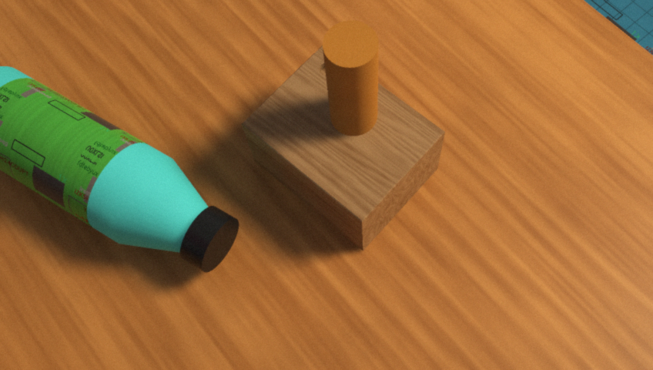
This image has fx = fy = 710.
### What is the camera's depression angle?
around 67 deg

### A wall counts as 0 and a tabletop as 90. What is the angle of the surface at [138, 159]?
around 62 deg

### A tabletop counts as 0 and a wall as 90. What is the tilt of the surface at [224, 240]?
around 90 deg

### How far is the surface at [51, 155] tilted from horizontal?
around 19 deg

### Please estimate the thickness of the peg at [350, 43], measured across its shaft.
around 0.9 in

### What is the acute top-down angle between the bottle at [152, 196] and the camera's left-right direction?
around 32 deg

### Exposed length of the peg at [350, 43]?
around 2.4 in

